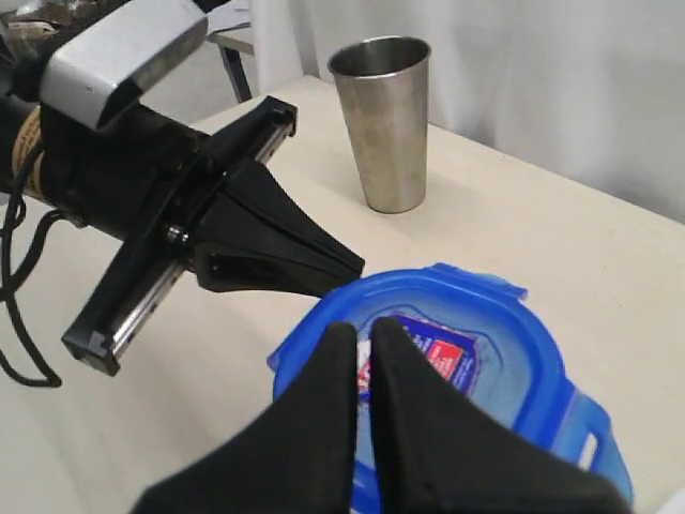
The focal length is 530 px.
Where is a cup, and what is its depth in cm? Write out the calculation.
Position in the image: (379, 129)
Endpoints: (379, 38), (379, 211)
Span in the image = 211 - 38 = 173 px
Physical span ~ 16.9 cm
Distance from the camera = focal length * physical span / span in the image = 530 * 16.9 / 173 = 51.8 cm
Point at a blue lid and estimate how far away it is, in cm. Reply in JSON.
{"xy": [467, 320], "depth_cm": 16.6}
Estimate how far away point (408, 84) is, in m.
0.45
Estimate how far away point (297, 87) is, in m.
0.88
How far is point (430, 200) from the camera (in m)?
0.55
